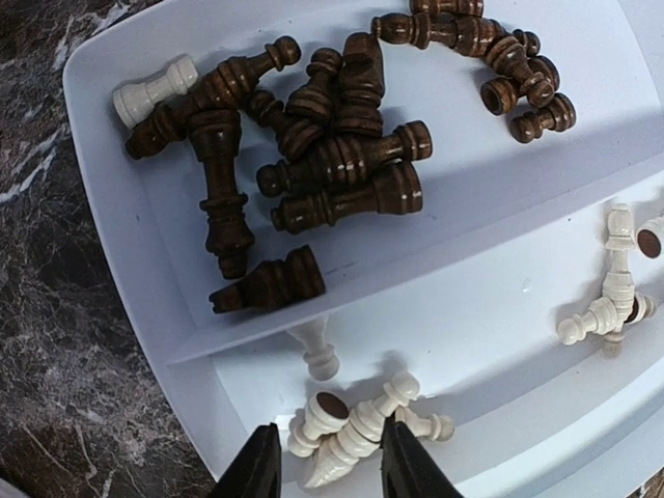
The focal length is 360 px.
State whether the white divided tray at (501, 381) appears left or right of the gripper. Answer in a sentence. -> I'd say right.
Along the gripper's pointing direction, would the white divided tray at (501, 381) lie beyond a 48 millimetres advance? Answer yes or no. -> No
